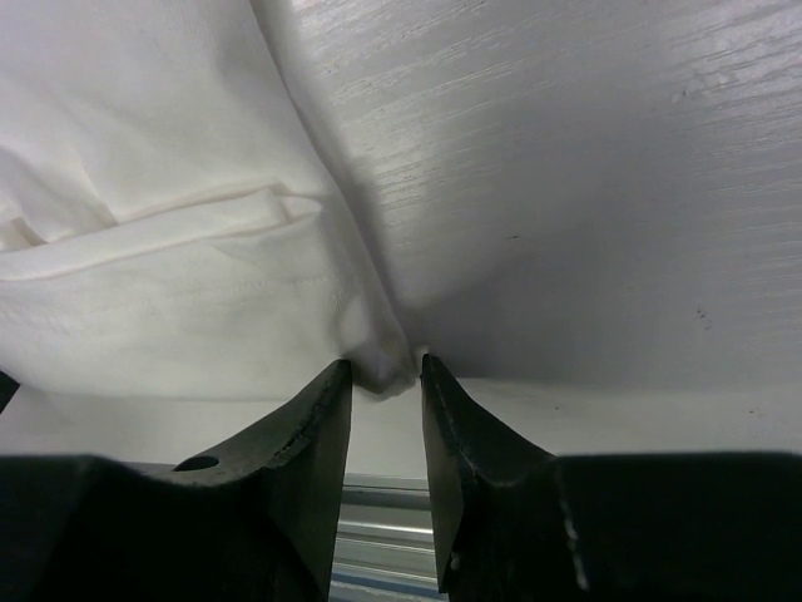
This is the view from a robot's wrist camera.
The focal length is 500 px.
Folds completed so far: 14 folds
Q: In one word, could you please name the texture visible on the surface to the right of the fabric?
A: Grained
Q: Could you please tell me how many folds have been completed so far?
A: 14 folds
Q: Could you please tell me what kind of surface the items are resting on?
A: A pale, painted-looking tabletop
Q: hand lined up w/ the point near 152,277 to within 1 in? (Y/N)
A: N
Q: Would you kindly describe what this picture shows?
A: Two dark gripper fingers are positioned at the corner of a folded white cloth lying on a pale, grained surface.
